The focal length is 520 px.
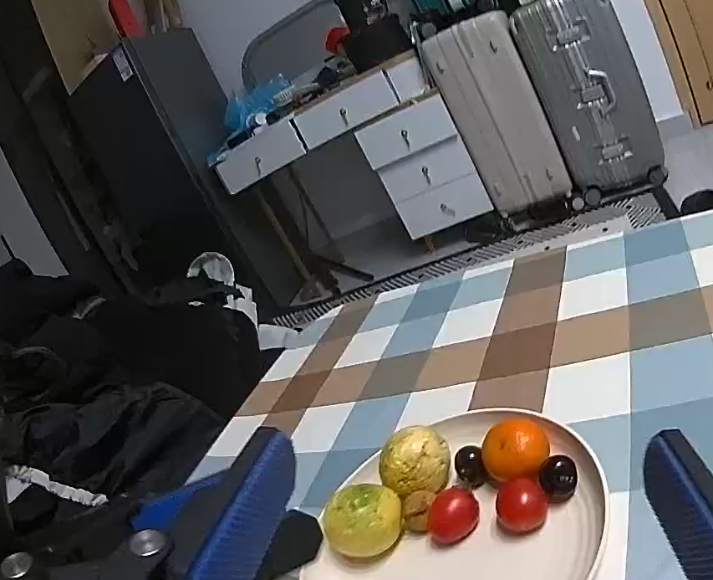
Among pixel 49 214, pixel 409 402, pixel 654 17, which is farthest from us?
pixel 49 214

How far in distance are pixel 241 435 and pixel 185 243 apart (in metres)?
1.934

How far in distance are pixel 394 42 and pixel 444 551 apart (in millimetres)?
1814

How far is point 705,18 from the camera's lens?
158.9 centimetres

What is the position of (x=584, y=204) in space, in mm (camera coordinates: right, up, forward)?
(831, 323, 1744)

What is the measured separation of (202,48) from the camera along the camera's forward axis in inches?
94.75

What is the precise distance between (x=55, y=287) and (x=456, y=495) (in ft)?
2.937

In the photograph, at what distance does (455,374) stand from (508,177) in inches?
58.85

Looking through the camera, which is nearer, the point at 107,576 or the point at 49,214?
the point at 107,576

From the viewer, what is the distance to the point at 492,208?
1884mm

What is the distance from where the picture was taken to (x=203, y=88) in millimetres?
2338

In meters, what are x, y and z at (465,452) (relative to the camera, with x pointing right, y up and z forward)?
(0.070, -0.108, 0.324)

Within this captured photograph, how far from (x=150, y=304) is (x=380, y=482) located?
31.29 inches

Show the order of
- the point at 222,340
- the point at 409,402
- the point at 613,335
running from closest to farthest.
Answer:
the point at 613,335, the point at 409,402, the point at 222,340

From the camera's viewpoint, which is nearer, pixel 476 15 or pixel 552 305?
pixel 552 305

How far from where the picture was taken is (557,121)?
5.359ft

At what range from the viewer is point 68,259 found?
9.199 feet

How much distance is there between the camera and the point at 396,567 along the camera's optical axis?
0.299m

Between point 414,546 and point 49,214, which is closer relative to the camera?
point 414,546

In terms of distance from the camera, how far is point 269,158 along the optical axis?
2053mm

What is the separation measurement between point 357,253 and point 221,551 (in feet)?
8.162

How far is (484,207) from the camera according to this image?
1.893 m

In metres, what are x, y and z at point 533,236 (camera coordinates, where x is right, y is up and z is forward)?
(0.643, 0.199, 1.794)
